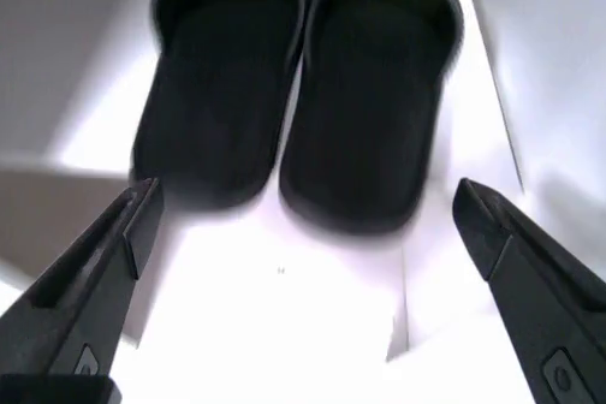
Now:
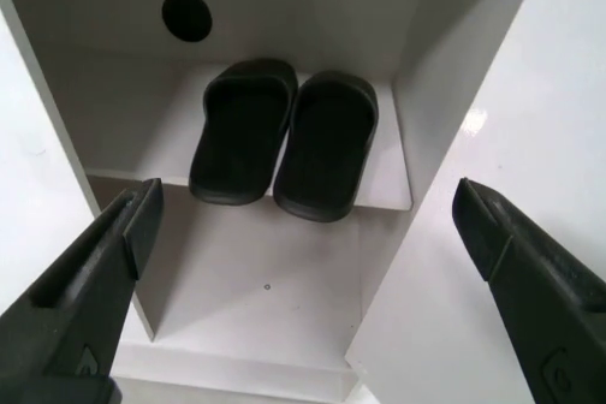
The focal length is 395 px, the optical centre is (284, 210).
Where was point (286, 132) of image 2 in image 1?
[299, 64]
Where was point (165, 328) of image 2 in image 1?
[146, 328]
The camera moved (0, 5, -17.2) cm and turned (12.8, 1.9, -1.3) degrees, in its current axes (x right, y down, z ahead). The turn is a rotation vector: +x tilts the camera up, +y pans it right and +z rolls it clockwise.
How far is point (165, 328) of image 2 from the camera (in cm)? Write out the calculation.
Same point in image 1: (146, 328)
Lens distortion: small
Corrected for the turn = (146, 328) rotated by (-12.8, -1.9, 1.3) degrees = (112, 431)
Parallax in y = 431 - 328 = 103 px
Pixels from centre = 431 - 210 = 221 px
Depth = (focal length * move down - pixels from centre * move ahead) / parallax = (395 * 5 - 221 * (-17.2)) / 103 = (1975 - (-3801.2)) / 103 = 5776.2 / 103 = 56.1 cm
